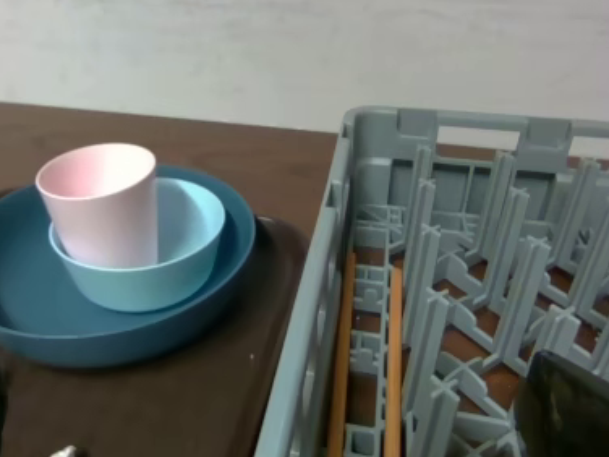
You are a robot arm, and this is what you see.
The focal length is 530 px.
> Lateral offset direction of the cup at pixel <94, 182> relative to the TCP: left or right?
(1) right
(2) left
2
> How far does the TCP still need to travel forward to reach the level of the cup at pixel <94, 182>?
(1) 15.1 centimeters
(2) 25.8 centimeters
2
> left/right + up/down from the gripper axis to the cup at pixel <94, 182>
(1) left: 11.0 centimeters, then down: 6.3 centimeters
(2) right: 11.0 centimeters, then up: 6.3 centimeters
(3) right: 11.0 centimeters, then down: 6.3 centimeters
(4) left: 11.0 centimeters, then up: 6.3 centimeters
1
